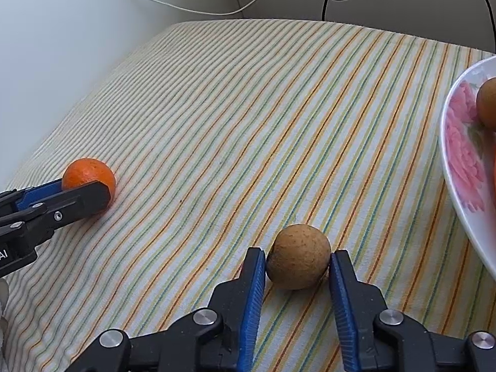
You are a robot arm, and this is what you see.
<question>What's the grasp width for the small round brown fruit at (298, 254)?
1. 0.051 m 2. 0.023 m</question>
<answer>2. 0.023 m</answer>
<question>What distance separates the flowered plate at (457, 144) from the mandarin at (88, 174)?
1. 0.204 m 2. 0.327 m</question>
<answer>1. 0.204 m</answer>
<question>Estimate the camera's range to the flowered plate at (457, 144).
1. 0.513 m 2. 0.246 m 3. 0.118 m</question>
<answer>3. 0.118 m</answer>
